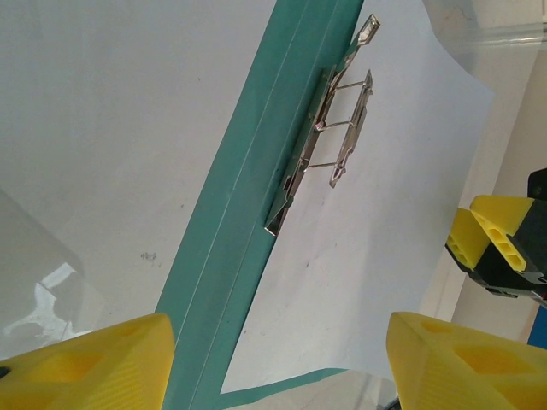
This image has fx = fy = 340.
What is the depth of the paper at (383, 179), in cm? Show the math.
Actual size ≈ 30.4 cm
Endpoints: (312, 370), (436, 39)
Size in pixels = √((436 - 312)² + (370 - 39)²) = 353 px
Distance = focal length · actual size / size in pixels = 340 · 30.4 / 353 = 29.3 cm
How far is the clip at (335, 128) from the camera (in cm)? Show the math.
Actual size ≈ 3.1 cm
Endpoints: (306, 118), (358, 137)
Size in pixels = √((358 - 306)² + (137 - 118)²) = 55 px
Distance = focal length · actual size / size in pixels = 340 · 3.1 / 55 = 19.2 cm
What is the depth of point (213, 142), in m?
0.149
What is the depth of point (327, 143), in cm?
21.1
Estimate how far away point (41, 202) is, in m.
0.106
